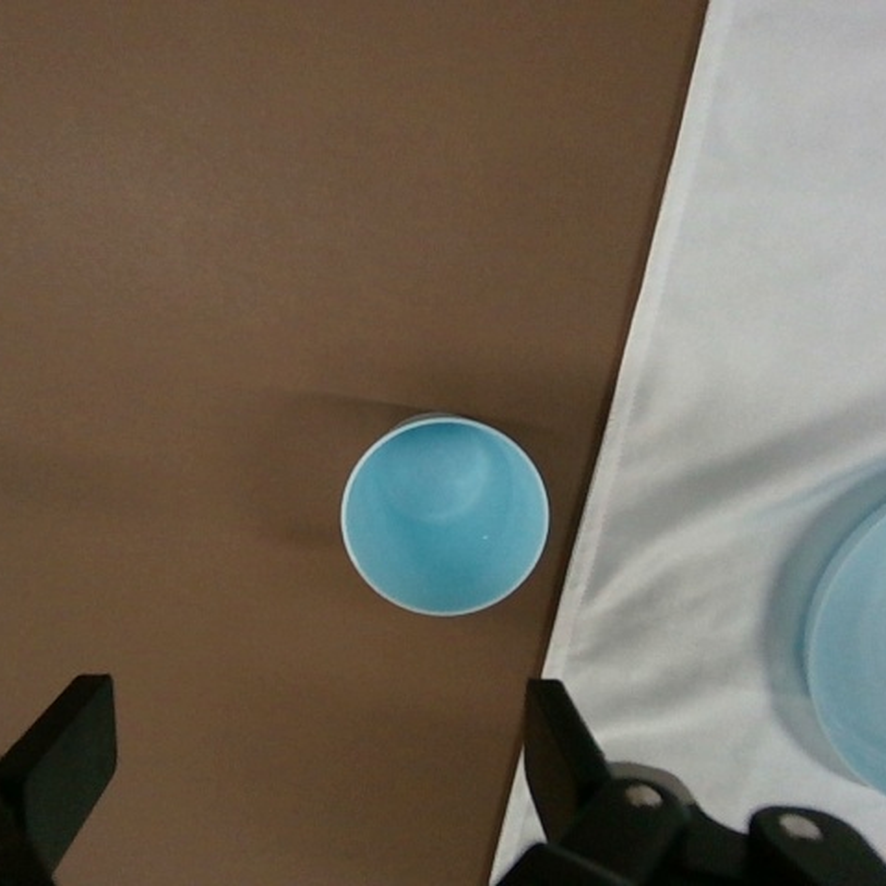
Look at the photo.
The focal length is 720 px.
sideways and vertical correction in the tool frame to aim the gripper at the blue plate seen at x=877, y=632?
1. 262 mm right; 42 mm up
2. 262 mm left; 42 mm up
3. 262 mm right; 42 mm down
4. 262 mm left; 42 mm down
3.
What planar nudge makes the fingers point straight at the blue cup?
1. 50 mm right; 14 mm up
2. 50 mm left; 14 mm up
1.
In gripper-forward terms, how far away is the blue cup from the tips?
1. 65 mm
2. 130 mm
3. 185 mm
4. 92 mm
3.
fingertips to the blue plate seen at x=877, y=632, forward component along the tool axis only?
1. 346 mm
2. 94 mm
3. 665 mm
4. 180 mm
4.
